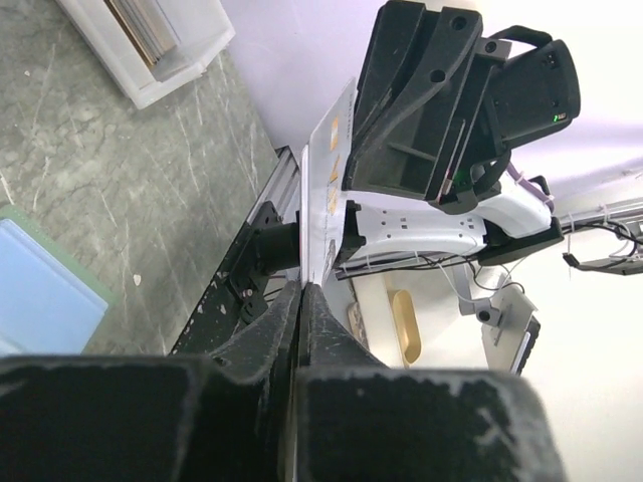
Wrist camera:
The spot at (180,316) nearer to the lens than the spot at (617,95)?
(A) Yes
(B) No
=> A
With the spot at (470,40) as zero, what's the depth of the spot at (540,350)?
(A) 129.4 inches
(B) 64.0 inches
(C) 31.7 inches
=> C
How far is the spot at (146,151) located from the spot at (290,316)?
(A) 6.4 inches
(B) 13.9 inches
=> B
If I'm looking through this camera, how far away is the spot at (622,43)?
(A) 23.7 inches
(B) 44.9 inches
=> A
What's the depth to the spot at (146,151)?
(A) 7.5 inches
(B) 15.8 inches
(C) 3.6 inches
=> B
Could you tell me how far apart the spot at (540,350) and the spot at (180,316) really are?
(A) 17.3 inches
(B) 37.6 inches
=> B
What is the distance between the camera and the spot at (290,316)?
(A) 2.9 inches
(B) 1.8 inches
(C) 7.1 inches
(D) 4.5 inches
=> D
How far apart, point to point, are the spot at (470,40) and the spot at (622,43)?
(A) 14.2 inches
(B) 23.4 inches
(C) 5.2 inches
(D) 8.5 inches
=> B
